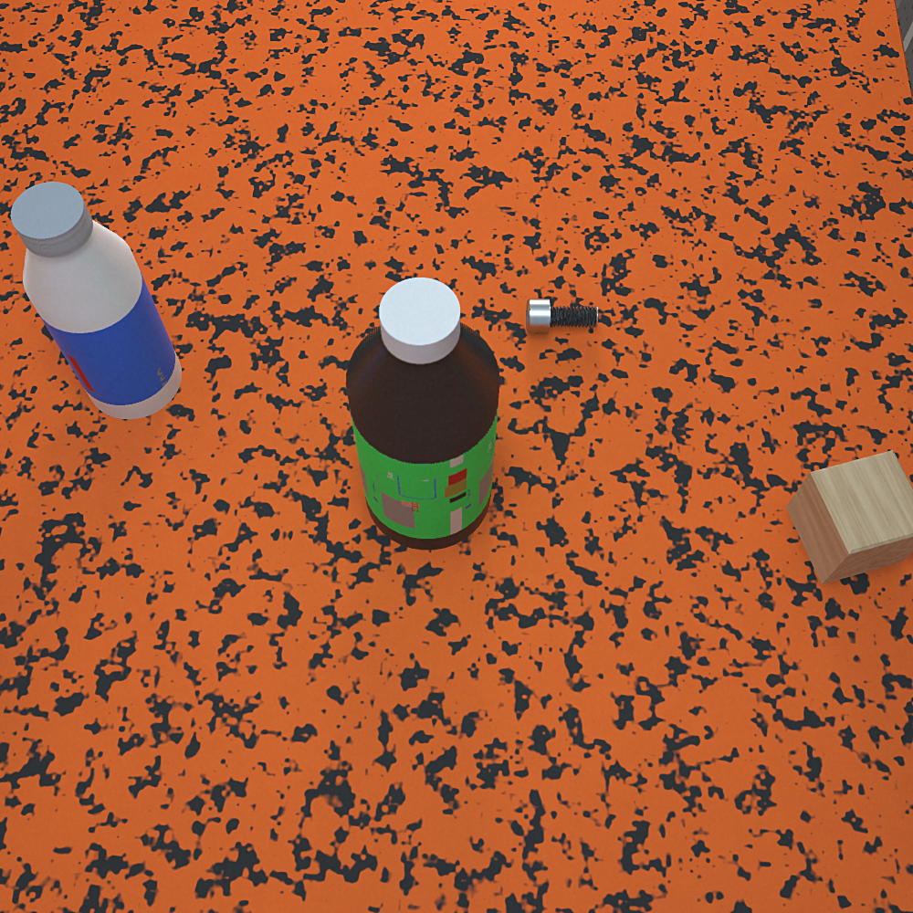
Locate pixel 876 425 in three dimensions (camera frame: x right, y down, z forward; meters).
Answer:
(0.219, -0.016, 0.555)

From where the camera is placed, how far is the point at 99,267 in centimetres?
46.3

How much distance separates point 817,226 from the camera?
61.3 centimetres

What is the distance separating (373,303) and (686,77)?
25.4 cm

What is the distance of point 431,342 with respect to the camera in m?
0.39

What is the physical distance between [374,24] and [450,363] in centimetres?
37.1

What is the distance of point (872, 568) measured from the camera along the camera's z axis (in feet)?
1.69

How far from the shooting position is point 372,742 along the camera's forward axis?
481 mm

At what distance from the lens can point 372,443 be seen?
0.44 m

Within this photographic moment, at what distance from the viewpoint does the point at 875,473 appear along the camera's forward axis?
0.49m

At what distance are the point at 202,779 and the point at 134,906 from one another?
57 mm

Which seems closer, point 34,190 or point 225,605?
point 34,190

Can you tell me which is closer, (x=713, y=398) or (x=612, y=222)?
(x=713, y=398)

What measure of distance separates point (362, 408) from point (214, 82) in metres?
0.34

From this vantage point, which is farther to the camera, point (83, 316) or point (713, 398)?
point (713, 398)

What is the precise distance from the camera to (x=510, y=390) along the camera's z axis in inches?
22.20

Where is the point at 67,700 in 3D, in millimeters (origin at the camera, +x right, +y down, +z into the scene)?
(-179, 112, 489)
